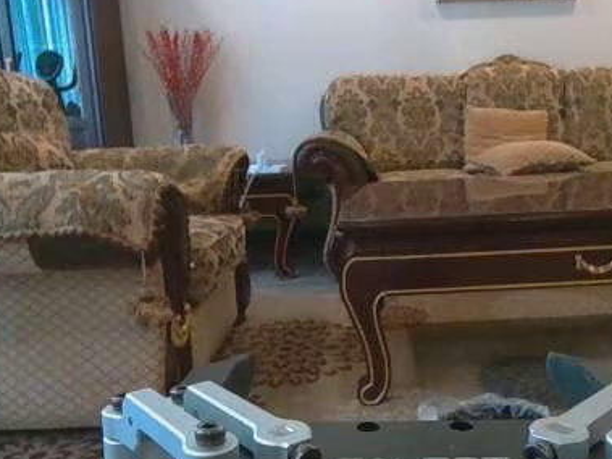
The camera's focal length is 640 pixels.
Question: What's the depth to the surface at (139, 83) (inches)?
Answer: 149.1 inches from the camera.

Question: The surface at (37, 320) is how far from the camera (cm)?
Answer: About 158.1 centimeters from the camera.

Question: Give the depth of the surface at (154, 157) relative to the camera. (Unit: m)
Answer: The surface at (154, 157) sits about 2.318 meters away.

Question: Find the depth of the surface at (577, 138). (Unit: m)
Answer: Its depth is about 3.285 meters.

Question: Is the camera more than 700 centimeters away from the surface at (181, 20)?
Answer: no

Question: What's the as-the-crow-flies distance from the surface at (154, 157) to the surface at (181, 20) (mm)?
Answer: Straight line: 1688 millimeters.

